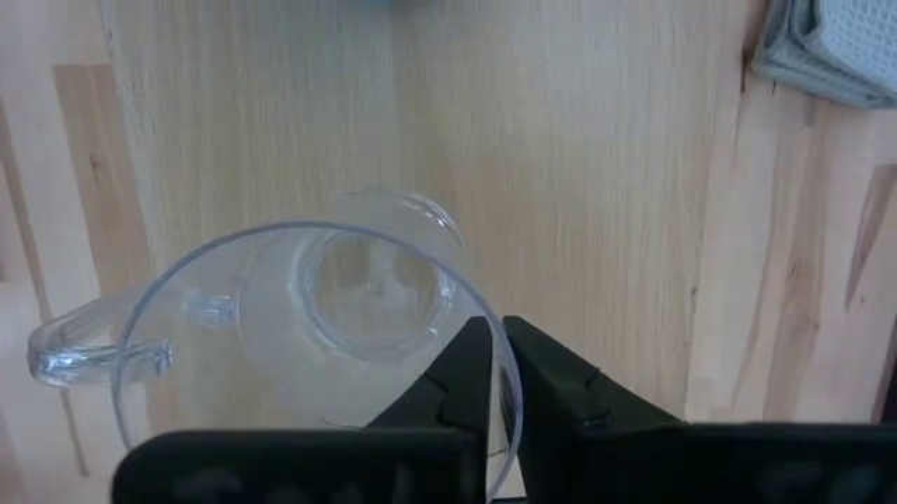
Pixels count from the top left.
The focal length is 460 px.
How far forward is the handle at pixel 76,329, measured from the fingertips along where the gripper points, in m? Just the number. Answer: 0.176
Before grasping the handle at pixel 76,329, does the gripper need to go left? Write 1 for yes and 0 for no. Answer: 1
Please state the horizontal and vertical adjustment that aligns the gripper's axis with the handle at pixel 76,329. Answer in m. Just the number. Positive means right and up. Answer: (-0.268, -0.102)
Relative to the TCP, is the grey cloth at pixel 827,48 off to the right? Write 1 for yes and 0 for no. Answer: 1
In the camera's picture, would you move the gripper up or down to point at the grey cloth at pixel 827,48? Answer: up
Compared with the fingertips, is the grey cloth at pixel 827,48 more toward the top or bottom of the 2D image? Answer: top
